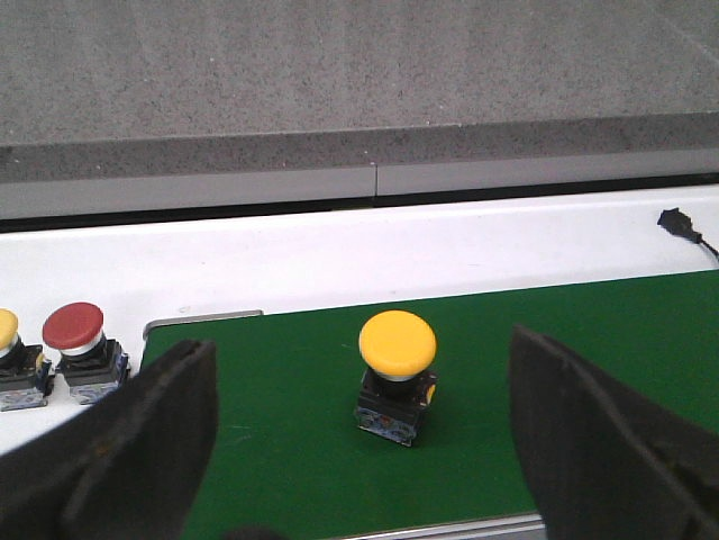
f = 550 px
Operator: Name the side of the red button at (x=73, y=325) where the yellow button at (x=398, y=343) is, left or right.
a. right
b. left
Robot: a.
Operator: Rotate this picture by 180°. Which side is the yellow button at (x=398, y=343) on relative to the red button at (x=73, y=325), left or right?
a. left
b. right
Robot: a.
